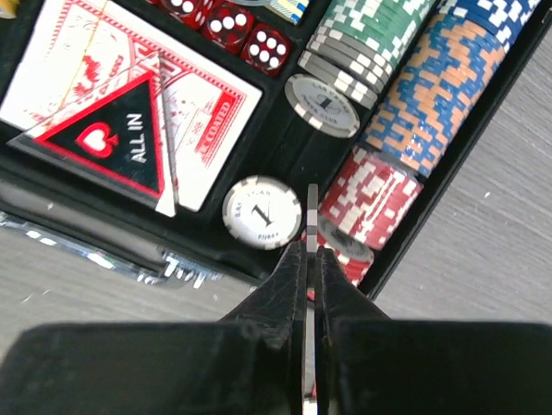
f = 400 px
1. How far does the camera sit from the spot at (216, 108)? Roughly is fine.
184mm
2. For the log: distance between the spot at (494, 281) and the spot at (373, 75)? Roughly is fine.
180mm
3. what's the real distance the spot at (523, 16) to the spot at (200, 27)
Roughly is fine.
143mm
